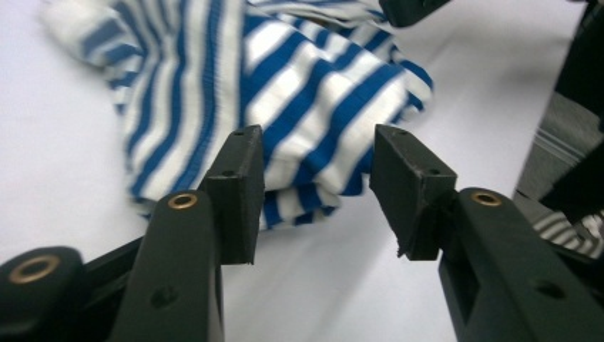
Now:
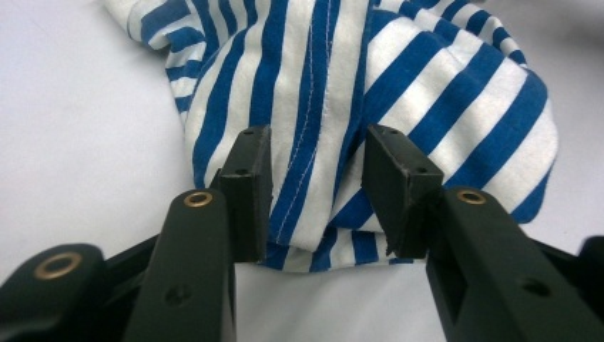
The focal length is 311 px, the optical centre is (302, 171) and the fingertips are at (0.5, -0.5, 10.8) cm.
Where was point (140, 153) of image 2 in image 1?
[85, 153]
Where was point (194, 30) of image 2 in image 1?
[128, 46]
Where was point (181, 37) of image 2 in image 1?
[118, 53]
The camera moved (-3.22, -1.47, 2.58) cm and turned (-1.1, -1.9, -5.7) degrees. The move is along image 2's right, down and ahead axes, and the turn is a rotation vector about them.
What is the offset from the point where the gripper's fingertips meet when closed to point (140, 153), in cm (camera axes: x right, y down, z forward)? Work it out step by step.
Match in image 1: (85, 153)
Lens distortion: small
Corrected for the turn = (85, 153) rotated by (1.1, 1.9, 5.7) degrees = (103, 127)
Disparity in x = 103 - 140 = -37 px
Pixels from centre = 103 - 302 = -199 px
Depth = (focal length * move right - pixels from centre * move ahead) / disparity = (311 * (-3.22) - (-199) * 2.58) / (-37) = (-1001.42 - (-513.42)) / (-37) = -488 / (-37) = 13.2 cm
Right of the camera = (x - centre x) * depth / focal length = (140 - 302) * 13.2 / 311 = -6.9 cm
Down from the camera = (y - centre y) * depth / focal length = (153 - 171) * 13.2 / 311 = -0.8 cm
From the fingertips = (right, down, depth) - fingertips = (-6.9, -0.8, 13.2) - (0.5, -0.5, 10.8) = (-7.4, -0.3, 2.4) cm
Between the fingers? no
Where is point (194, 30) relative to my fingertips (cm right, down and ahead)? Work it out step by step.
Match in image 1: (128, 46)
Lens distortion: small
Corrected for the turn = (128, 46) rotated by (1.1, 1.9, 5.7) degrees = (153, 25)
Disparity in x = 153 - 194 = -41 px
Pixels from centre = 153 - 302 = -149 px
Depth = (focal length * move right - pixels from centre * move ahead) / disparity = (311 * (-3.22) - (-149) * 2.58) / (-41) = (-1001.42 - (-384.42)) / (-41) = -617 / (-41) = 15.0 cm
Right of the camera = (x - centre x) * depth / focal length = (194 - 302) * 15.0 / 311 = -5.2 cm
Down from the camera = (y - centre y) * depth / focal length = (30 - 171) * 15.0 / 311 = -6.8 cm
From the fingertips = (right, down, depth) - fingertips = (-5.2, -6.8, 15.0) - (0.5, -0.5, 10.8) = (-5.7, -6.3, 4.2) cm
Between the fingers? no
